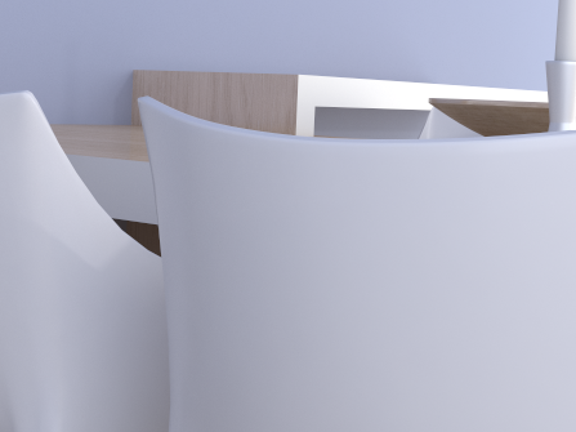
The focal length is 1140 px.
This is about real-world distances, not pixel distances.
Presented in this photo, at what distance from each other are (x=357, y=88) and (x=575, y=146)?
174cm

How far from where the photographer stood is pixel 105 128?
7.34 ft

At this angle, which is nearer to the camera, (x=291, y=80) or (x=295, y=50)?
(x=291, y=80)

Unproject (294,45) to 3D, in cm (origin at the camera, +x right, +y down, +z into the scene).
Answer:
(2, -44, 295)

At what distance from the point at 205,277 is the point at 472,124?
63 centimetres

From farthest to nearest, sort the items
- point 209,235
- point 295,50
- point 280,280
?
1. point 295,50
2. point 209,235
3. point 280,280

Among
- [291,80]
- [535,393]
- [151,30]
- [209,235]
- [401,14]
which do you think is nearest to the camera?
[535,393]

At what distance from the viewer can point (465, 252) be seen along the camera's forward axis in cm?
70

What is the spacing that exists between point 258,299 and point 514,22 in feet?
10.8

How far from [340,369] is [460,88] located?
2.04 meters

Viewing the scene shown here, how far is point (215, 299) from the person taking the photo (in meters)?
0.85

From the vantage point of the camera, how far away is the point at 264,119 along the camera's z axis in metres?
2.28

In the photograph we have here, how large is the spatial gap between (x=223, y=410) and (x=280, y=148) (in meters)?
0.23

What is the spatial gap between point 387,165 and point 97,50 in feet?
5.91

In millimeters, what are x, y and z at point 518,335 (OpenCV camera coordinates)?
(141, 73, 706)

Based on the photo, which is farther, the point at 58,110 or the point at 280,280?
the point at 58,110

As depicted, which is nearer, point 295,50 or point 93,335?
point 93,335

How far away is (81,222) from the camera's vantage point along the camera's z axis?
1.07m

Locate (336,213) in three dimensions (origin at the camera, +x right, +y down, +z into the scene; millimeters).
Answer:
(32, -2, 739)

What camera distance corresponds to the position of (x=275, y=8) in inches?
113

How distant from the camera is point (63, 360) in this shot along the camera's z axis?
3.53ft

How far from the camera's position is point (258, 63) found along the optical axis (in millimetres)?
2843

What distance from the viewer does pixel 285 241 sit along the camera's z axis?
772 millimetres
